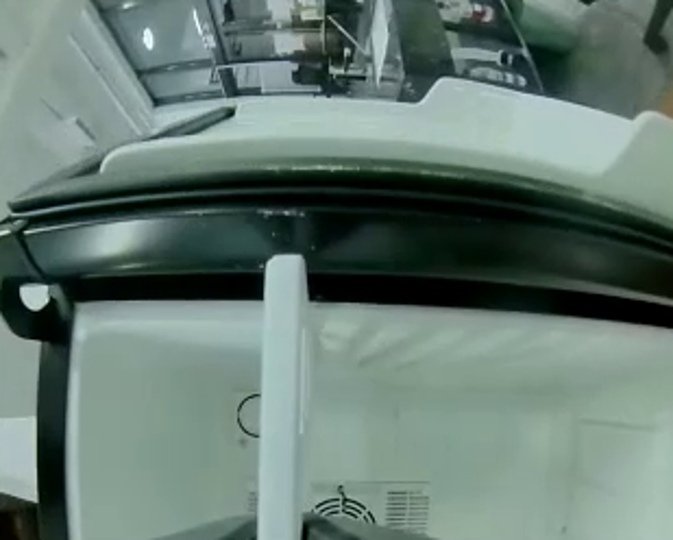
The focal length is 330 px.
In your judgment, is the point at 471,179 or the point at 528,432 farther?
the point at 528,432

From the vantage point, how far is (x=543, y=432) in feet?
1.090

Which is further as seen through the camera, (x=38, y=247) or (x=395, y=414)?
(x=395, y=414)

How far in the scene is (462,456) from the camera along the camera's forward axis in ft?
1.040

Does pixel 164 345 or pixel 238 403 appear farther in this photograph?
pixel 238 403

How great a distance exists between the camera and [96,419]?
13.2 cm

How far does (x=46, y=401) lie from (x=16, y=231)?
84mm

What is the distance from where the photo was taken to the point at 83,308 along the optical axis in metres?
0.135

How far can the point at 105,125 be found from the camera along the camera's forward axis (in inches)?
216.56

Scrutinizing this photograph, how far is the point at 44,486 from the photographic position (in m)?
0.100

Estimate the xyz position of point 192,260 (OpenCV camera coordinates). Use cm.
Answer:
(-5.4, -0.5, 12.0)

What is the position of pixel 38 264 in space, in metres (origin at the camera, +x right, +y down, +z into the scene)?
(-0.125, -0.010, 0.110)

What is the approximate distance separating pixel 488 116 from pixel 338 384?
0.391 m

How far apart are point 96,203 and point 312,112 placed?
0.360 meters

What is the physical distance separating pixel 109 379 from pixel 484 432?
1.201ft

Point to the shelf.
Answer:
(282, 458)

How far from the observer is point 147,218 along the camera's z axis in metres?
0.110

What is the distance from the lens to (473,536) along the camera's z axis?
0.932 feet
